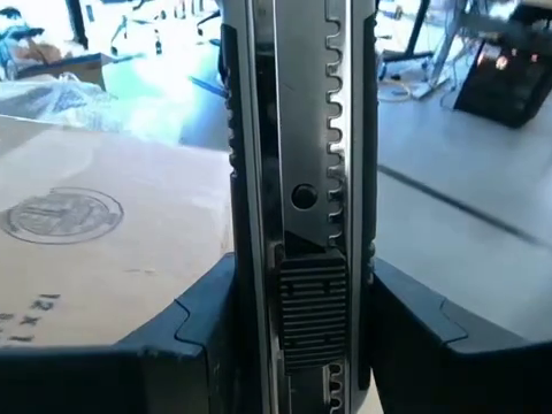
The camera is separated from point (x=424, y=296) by 7.8 centimetres.
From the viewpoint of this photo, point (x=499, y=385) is 4.8 centimetres away.
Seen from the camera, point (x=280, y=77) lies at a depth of 7.3 centimetres.
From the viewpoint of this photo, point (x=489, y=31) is 227.0 centimetres away.
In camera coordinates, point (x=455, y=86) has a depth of 258.6 centimetres.
